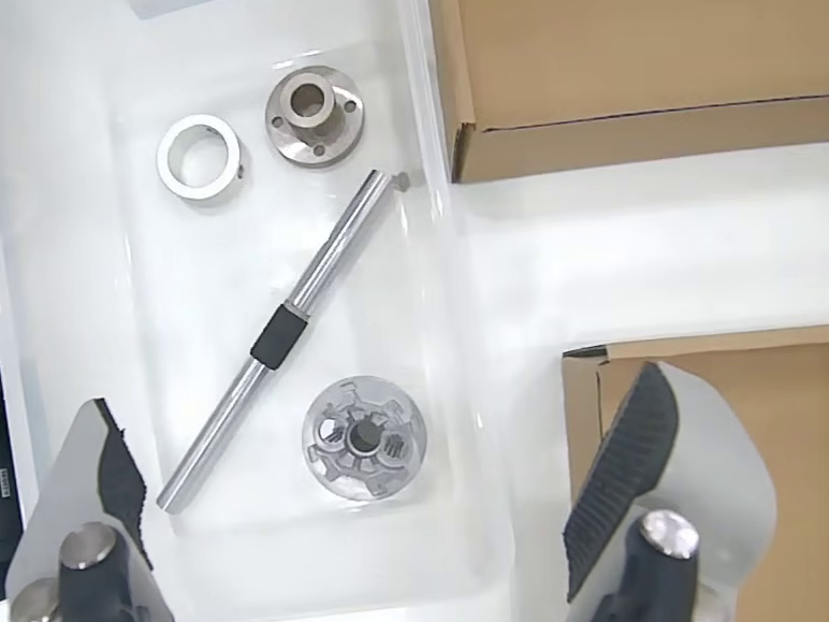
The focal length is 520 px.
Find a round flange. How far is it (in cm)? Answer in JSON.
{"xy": [316, 117], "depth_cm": 29.0}
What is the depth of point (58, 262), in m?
0.312
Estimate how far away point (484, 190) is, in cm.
29.3
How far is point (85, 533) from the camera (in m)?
0.082
